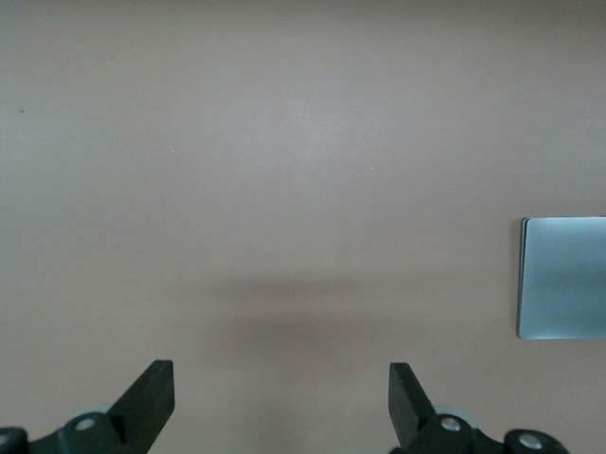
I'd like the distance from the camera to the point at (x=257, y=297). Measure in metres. About 0.631 m.
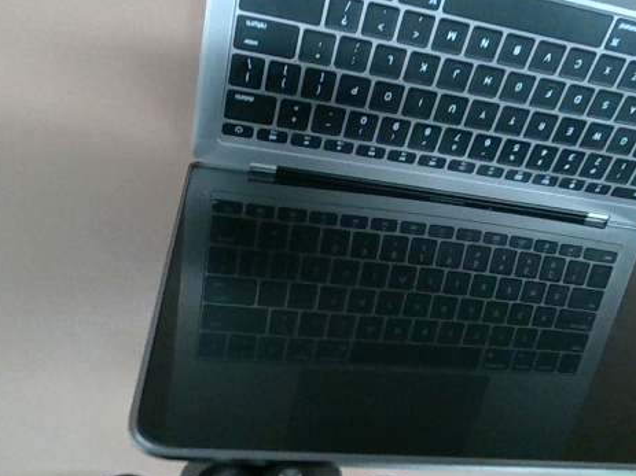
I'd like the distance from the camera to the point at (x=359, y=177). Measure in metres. About 0.310 m.
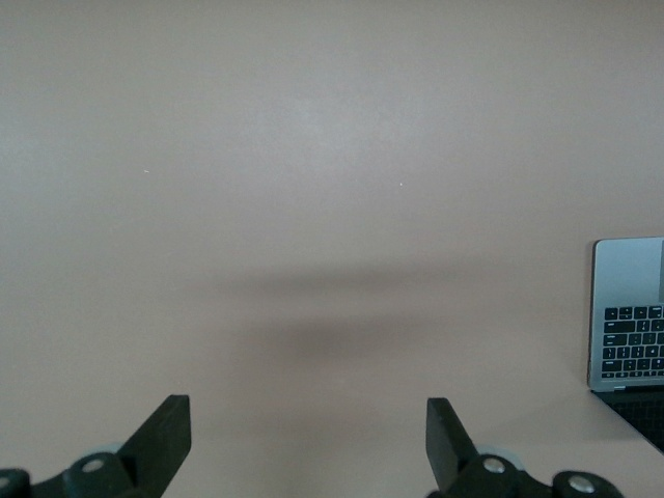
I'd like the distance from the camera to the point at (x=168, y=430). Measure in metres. About 0.130 m.
